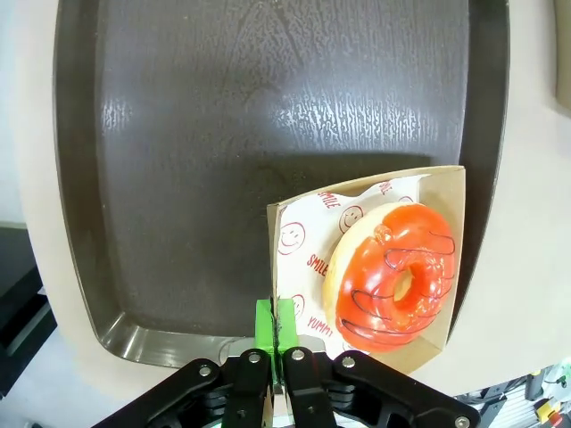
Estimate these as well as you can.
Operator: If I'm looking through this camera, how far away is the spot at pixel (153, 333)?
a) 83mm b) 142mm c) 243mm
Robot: c)
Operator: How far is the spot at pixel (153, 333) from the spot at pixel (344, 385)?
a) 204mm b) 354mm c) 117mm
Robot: a)
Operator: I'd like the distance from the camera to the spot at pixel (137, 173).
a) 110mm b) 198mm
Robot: b)
